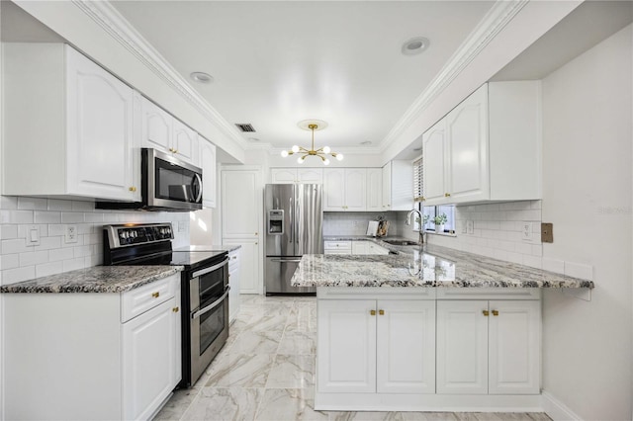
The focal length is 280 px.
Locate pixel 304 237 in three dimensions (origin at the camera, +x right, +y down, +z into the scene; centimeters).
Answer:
(-20, 43, 443)

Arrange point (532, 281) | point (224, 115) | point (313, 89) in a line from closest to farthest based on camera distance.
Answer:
point (532, 281), point (313, 89), point (224, 115)

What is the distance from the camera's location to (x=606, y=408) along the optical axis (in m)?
1.42

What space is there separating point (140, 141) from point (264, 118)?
5.41 ft

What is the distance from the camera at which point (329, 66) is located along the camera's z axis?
2248 millimetres

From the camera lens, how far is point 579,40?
141 centimetres

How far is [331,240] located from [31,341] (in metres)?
3.60

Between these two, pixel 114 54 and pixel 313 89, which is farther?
pixel 313 89

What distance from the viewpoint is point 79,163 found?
1504mm

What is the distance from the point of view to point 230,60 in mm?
2174

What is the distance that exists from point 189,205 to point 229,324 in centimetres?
147

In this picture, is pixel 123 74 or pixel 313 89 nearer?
pixel 123 74

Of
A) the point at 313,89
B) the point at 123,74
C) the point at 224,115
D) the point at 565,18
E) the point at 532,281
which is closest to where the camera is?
the point at 565,18

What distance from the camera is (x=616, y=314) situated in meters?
1.37

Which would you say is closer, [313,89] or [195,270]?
[195,270]

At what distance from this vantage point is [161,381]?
175cm

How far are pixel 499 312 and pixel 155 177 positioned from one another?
2497 millimetres

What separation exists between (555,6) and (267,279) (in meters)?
4.20

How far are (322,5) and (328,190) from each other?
3388 millimetres

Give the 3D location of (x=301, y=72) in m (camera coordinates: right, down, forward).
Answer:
(-0.13, -1.16, 2.34)

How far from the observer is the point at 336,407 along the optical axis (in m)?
1.76

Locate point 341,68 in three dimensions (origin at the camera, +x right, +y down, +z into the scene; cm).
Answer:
(21, -116, 228)

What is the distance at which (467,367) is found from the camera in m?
1.74
